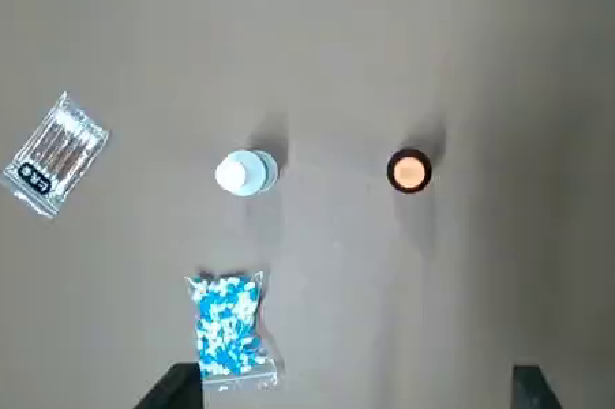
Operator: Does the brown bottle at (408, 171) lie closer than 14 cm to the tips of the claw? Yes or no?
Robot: no
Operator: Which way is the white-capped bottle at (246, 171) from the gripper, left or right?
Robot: left
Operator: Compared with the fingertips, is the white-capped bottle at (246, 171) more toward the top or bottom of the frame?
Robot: top
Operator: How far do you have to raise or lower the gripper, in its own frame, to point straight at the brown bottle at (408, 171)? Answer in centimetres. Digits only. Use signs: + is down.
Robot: -3.6
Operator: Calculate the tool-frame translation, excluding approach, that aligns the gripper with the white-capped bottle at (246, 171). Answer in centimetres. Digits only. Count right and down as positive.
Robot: (-13.5, -3.6)
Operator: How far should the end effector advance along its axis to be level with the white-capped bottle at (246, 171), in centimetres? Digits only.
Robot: 35.9
